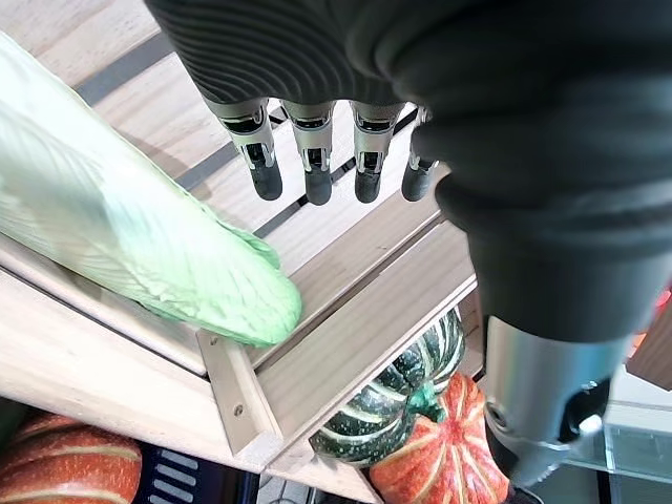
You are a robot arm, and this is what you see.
Prompt: What's the range from the camera to pixel (502, 344) (cm)?
Response: 5.9 centimeters.

Prompt: Pixel (313, 416) closer than pixel (67, 380)?
Response: No.

Prompt: Estimate the real-world distance between pixel (255, 361) and pixel (502, 344). In cm, please.
Response: 24.8 centimeters.

Prompt: Tell me how far into the scene pixel (246, 427) sits, measured from the camera. In cm, please.
Response: 21.8 centimeters.

Prompt: Please tell me whether pixel (255, 361) or pixel (405, 415) is farther from the camera.
Response: Pixel (405, 415).

Prompt: Depth to pixel (378, 130), please. In cm, please.
Response: 13.4 centimeters.

